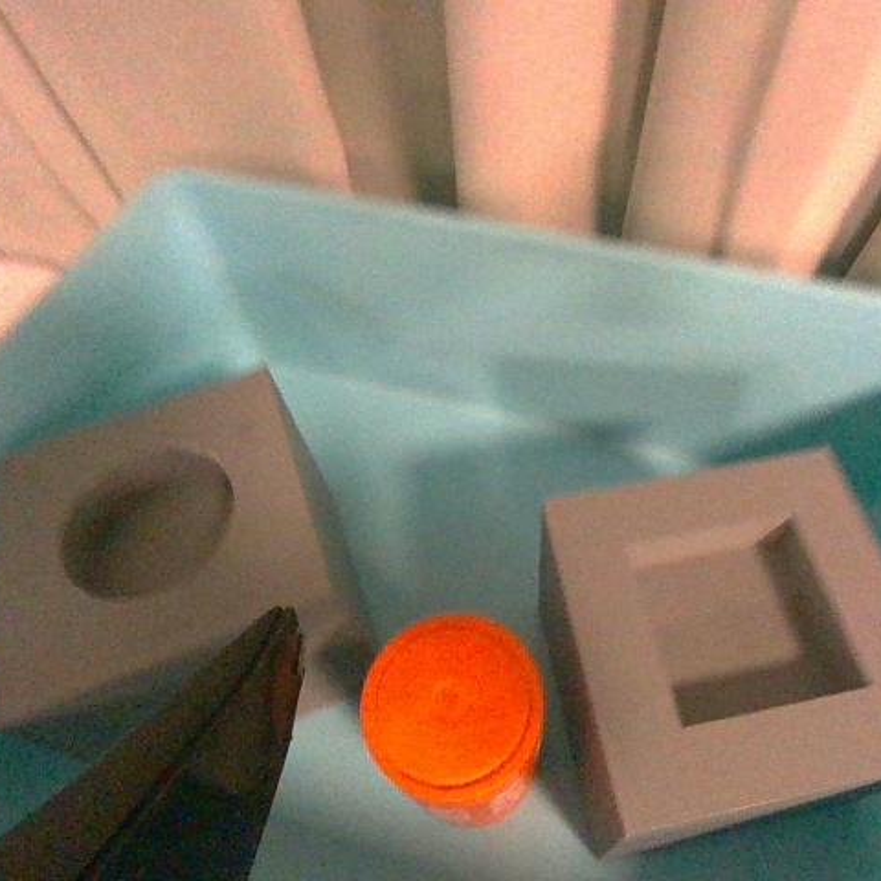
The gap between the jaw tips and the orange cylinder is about 9 centimetres.
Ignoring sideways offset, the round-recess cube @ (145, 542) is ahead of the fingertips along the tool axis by 10 centimetres.
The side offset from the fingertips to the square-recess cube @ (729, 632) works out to 5 centimetres to the right.
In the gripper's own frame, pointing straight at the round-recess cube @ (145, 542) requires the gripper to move down.
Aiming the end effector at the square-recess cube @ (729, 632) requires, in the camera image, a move down.
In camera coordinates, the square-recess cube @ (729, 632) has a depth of 20 centimetres.
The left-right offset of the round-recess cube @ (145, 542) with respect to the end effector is 12 centimetres to the left.
